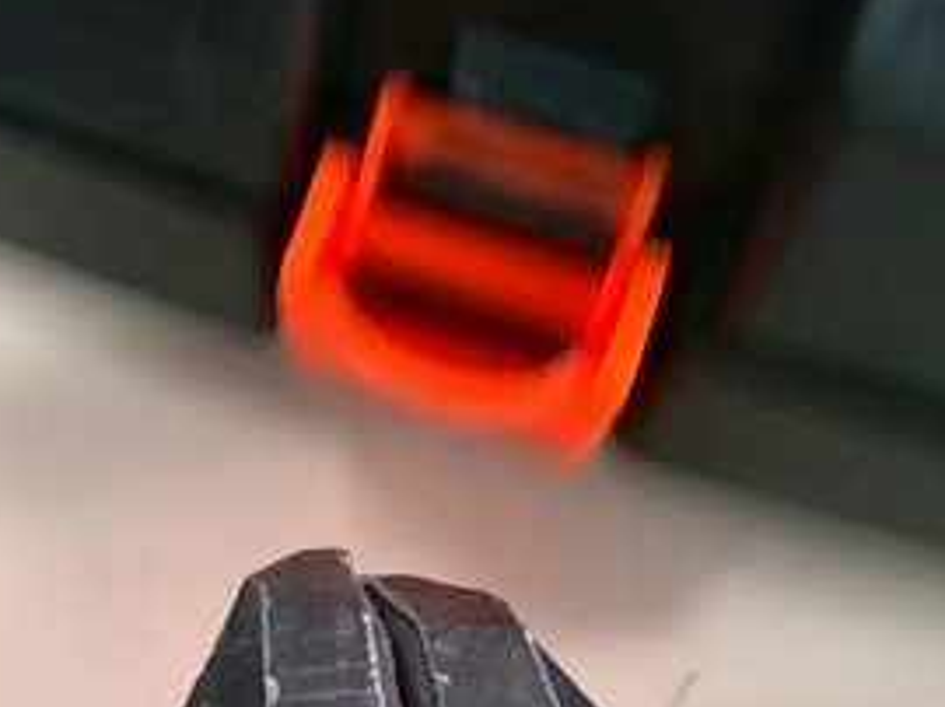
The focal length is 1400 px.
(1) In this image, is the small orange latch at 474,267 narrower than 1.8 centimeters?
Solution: Nope.
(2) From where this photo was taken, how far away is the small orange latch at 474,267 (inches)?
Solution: It's 4.4 inches away.
